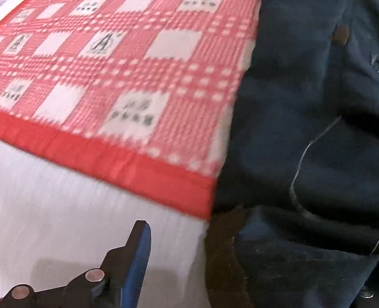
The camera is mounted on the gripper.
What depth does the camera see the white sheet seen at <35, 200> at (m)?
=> 0.125
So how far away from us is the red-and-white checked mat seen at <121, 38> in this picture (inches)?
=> 7.0
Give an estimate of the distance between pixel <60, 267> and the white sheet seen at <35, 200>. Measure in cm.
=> 5.0
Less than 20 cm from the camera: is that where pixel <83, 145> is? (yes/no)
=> Yes.
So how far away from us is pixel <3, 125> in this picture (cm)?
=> 15.5
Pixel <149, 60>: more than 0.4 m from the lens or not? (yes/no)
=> No.
